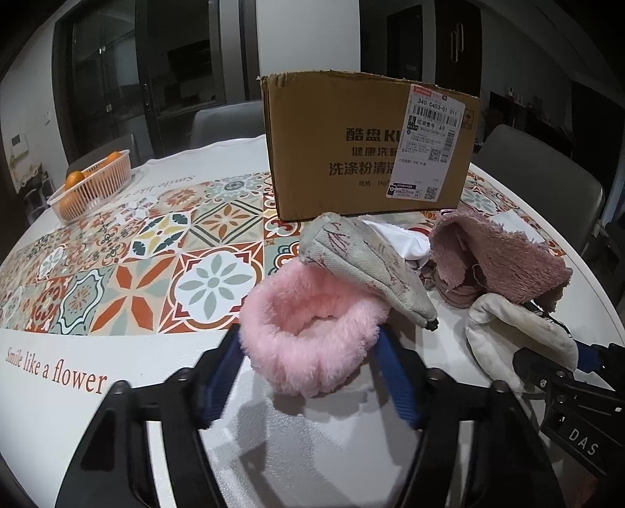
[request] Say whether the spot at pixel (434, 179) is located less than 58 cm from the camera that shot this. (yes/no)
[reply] yes
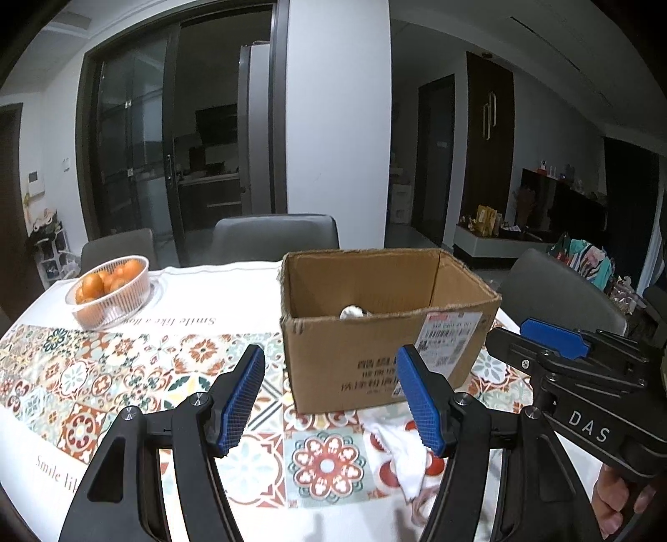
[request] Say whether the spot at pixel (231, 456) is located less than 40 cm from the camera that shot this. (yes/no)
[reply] yes
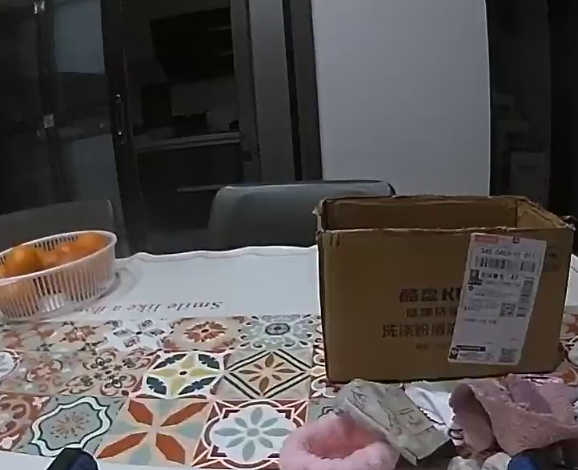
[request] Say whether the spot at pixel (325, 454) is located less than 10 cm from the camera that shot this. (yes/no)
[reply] no
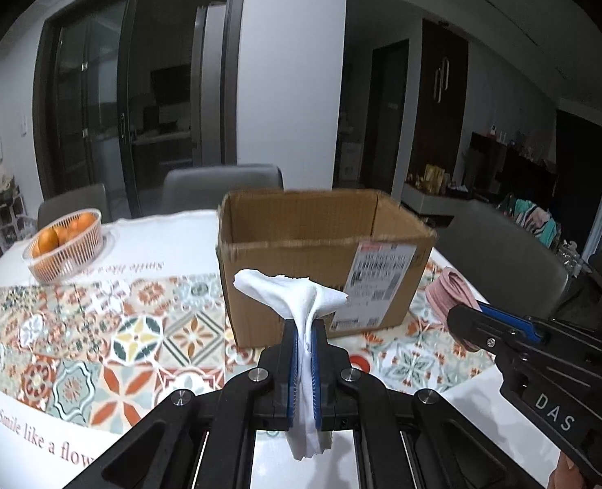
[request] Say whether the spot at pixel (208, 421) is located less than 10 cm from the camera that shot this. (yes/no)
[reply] yes
